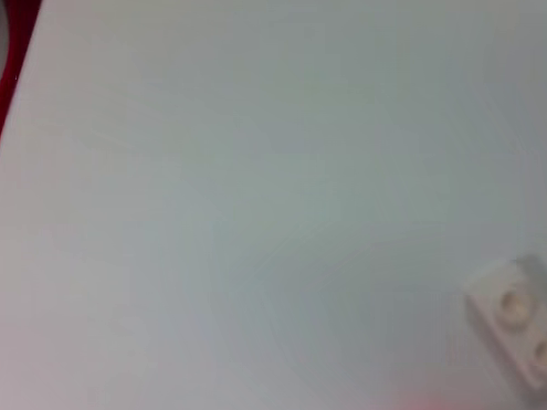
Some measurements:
Prompt: How far back from the lens is the surface at (391, 101)?
a. 48 millimeters
b. 96 millimeters
c. 192 millimeters
d. 382 millimeters
Response: c.

Prompt: What's the as-the-crow-flies distance from the surface at (290, 269) to the surface at (483, 219)?
a. 137 millimeters
b. 37 millimeters
c. 88 millimeters
d. 57 millimeters
Response: d.

Prompt: dist the surface at (412, 273) to the surface at (301, 8)?
a. 83 millimeters
b. 50 millimeters
Response: a.

Prompt: please estimate depth for the surface at (412, 273)
a. 190 millimeters
b. 98 millimeters
Response: a.

Prompt: Distance from the surface at (282, 254) to the surface at (391, 101)?
a. 54 millimeters
b. 35 millimeters
Response: a.

Prompt: How far away from the viewer does the surface at (483, 219) sit?
a. 106 millimeters
b. 189 millimeters
c. 339 millimeters
d. 607 millimeters
Response: b.

Prompt: Along the viewing direction, how far away is the surface at (282, 254)?
a. 42 millimeters
b. 89 millimeters
c. 410 millimeters
d. 191 millimeters
Response: d.

Prompt: the depth at the surface at (290, 269)?
a. 133 millimeters
b. 92 millimeters
c. 191 millimeters
d. 275 millimeters
Response: c.

